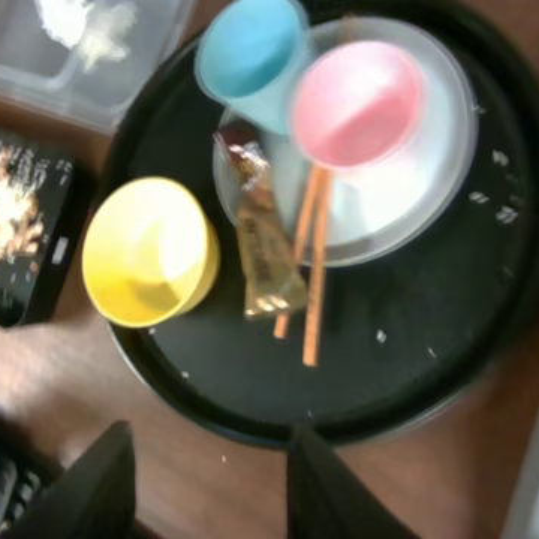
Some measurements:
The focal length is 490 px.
To tow the pink cup at [358, 99] over to the blue cup at [255, 53], which way should the robot drag it, right or left?
left
Seen by the camera, which item is not farther right, the pink cup at [358, 99] or the blue cup at [255, 53]?
the blue cup
